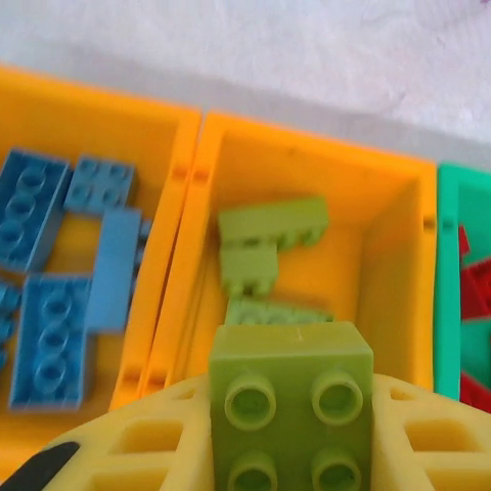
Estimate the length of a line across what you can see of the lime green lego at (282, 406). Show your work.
Real size: about 2.9 cm
Edges: (211, 406), (371, 406)
Size in pixels = 371 - 211 = 160 px
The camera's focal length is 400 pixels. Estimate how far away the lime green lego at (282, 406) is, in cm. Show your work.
Distance = focal length * real size / size in pixels = 400 * 2.9 / 160 = 7.2 cm
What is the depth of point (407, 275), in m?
0.196
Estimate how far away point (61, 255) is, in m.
0.231
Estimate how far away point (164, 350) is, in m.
0.157
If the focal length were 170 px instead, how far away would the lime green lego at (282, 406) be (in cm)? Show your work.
Distance = focal length * real size / size in pixels = 170 * 2.9 / 160 = 3.1 cm
